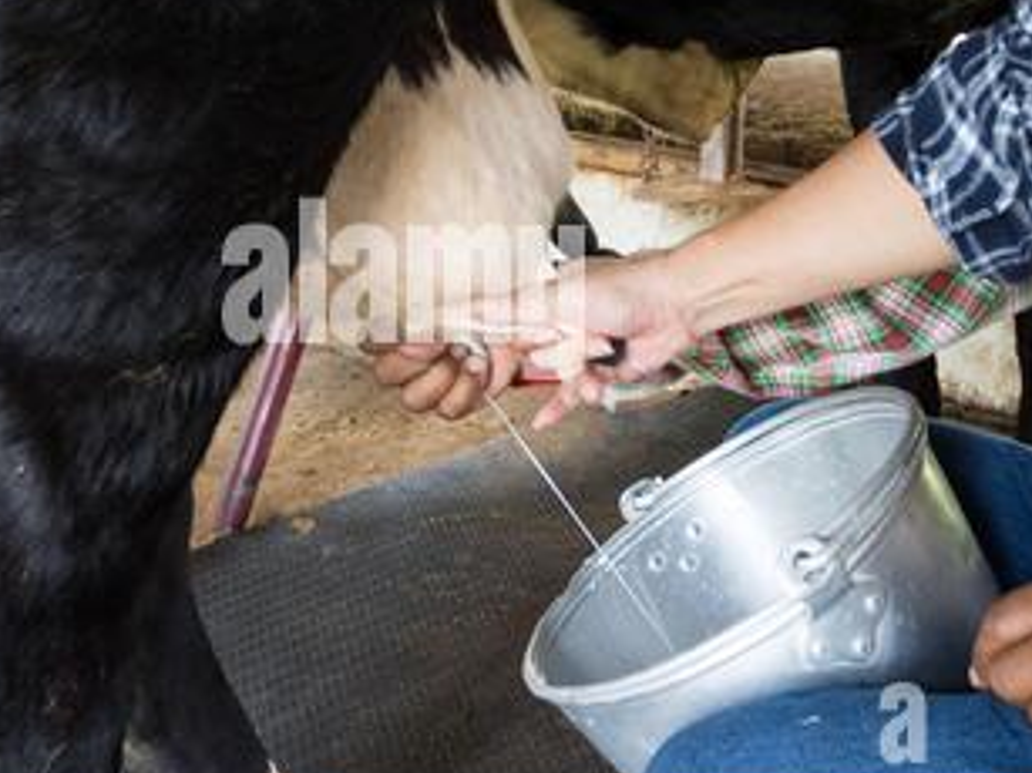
- Would you say point x=801, y=626 or point x=458, y=640 is farther from the camera?
- Point x=458, y=640
- what is distance of the bucket rim seen at x=774, y=609 to the camera
In cm, please. Round it. Spell it out.
- One hundred twenty-four centimetres
- Please report the distance between the lens and point x=159, y=341. In cm, please. Round it. Spell it out.
- One hundred twenty-four centimetres
- I'd like the distance from the camera to point x=28, y=99. In cm, please. Round it. Spell it out.
- One hundred twenty centimetres
- So how far is point x=159, y=341 from point x=801, y=626? In cm, please. Round it. Spell it out.
- Forty-one centimetres
- Between the bucket rim seen at x=774, y=609 and point x=458, y=640, what's the distance? In cm, please. Round it. Spell it out.
- Seventy-six centimetres
